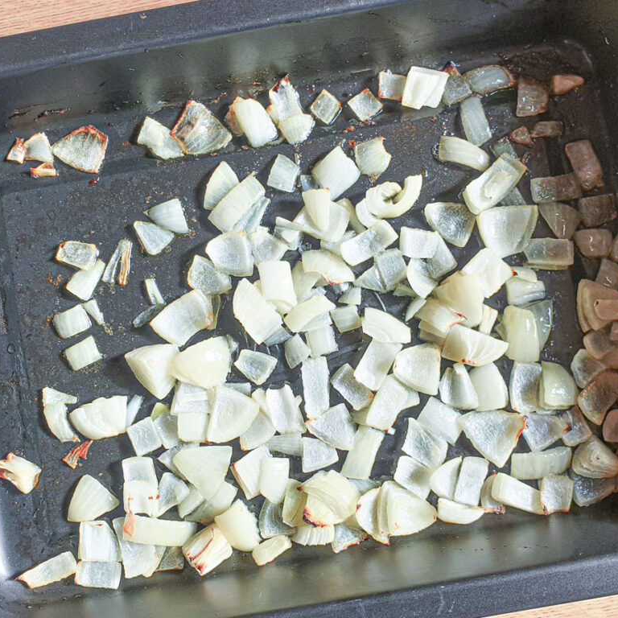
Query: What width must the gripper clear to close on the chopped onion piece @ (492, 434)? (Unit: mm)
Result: 29 mm
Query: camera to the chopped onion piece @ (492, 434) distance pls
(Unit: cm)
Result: 45.5 cm
